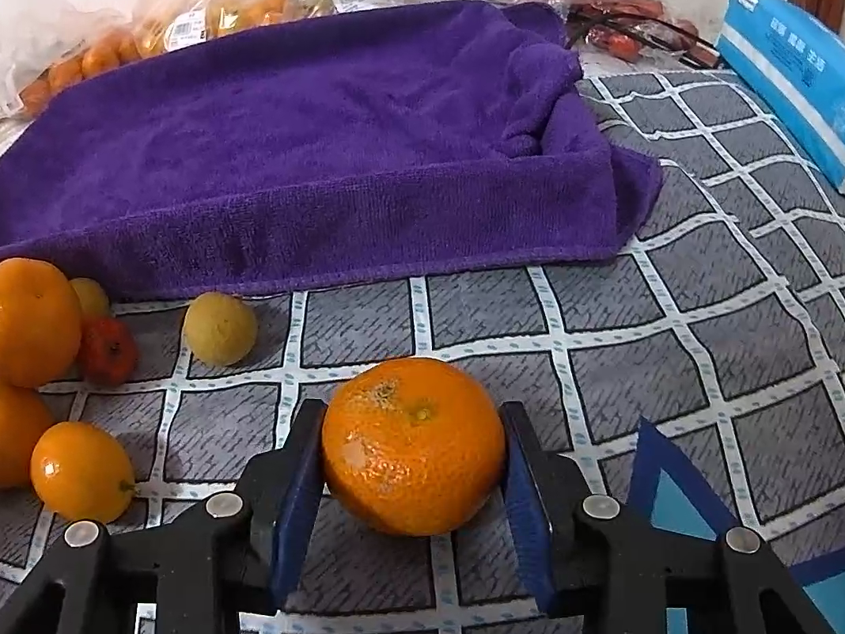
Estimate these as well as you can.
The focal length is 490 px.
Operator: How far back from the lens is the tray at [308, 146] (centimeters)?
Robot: 22.9 centimeters
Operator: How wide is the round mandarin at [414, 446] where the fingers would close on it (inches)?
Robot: 1.5 inches
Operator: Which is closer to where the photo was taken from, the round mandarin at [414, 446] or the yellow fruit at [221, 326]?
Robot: the round mandarin
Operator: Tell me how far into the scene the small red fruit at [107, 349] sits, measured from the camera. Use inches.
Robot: 5.6 inches
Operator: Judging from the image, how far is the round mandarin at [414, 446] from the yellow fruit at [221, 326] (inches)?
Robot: 3.2 inches
